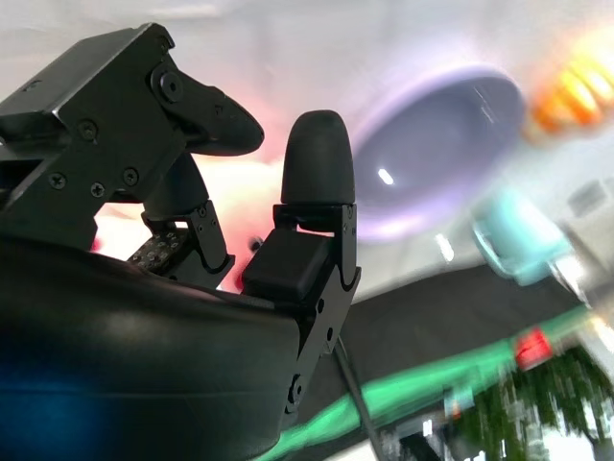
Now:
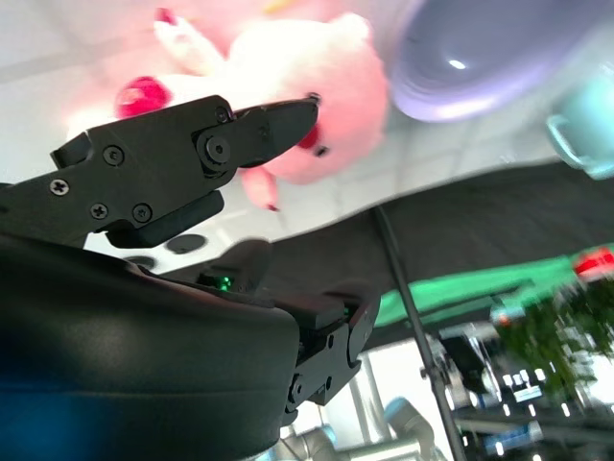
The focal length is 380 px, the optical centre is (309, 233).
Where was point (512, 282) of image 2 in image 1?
[460, 371]
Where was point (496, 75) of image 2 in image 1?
[424, 194]
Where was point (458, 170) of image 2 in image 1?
[398, 274]
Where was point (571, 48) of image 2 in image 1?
[484, 172]
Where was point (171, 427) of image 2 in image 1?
on the gripper
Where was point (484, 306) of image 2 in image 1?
[436, 401]
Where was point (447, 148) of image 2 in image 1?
[386, 256]
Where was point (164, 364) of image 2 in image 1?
on the gripper
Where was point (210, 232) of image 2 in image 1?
hidden
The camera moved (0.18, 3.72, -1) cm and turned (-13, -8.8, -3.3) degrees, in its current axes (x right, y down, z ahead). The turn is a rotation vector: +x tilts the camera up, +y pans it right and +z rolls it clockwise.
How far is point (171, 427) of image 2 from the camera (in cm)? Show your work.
Same point in image 1: it moves with the camera, so can't triangulate
Depth by eye ≈ 6.2 cm
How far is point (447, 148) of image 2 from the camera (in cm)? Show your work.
Same point in image 1: (386, 256)
Lens distortion: small
With the camera's turn undone = (386, 256) rotated by (13, 8.8, 3.3) degrees = (452, 175)
Parallax in y = 175 − 148 = 27 px
Pixels from centre = 175 − 233 = -58 px
Depth = (focal length × move down − pixels from centre × move ahead) / parallax = (380 × 3.72 − (-58) × (-1)) / 27 = (1413.6 − 58) / 27 = 1355.6 / 27 = 50.2 cm
